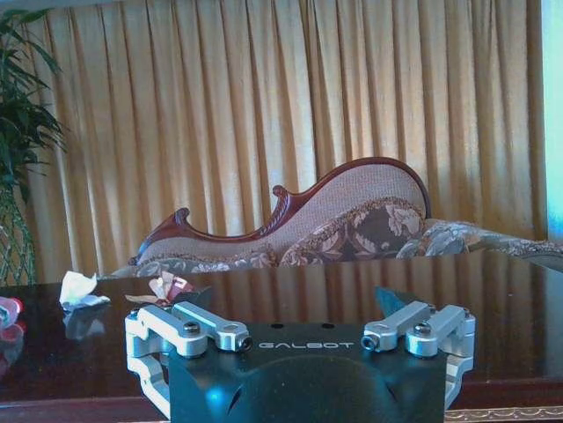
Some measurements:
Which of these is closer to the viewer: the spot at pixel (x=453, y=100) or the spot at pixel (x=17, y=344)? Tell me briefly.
The spot at pixel (x=17, y=344), I think.
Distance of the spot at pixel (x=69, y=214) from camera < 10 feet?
yes
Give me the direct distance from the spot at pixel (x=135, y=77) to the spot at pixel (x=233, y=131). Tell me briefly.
approx 2.6 feet
